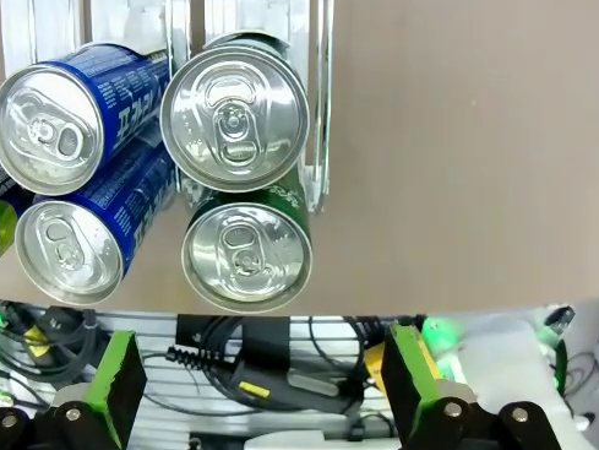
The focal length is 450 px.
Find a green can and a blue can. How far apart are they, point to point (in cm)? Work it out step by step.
Green can: at (245, 248), depth: about 16.9 cm
Blue can: at (80, 238), depth: about 16.9 cm
Gap across the image: about 6.7 cm
Depth gap = 16.9 - 16.9 = 0.0 cm
Total distance = sqrt(gap across the image^2 + depth gap^2) = sqrt(6.7^2 + 0.0^2) = 6.7 cm
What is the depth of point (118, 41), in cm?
26.3
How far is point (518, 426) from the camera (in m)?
0.081
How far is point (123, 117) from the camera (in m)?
0.171
